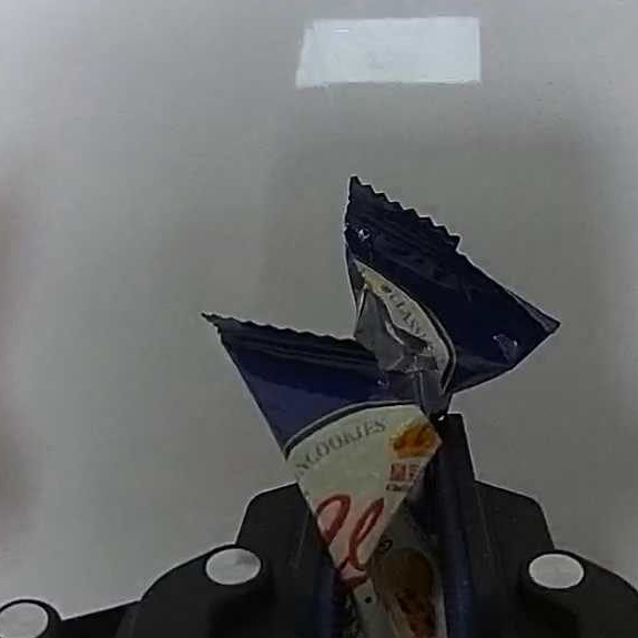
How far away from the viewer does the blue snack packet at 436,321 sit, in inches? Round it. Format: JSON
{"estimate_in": 4}
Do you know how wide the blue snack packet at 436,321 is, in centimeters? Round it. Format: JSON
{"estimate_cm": 3}
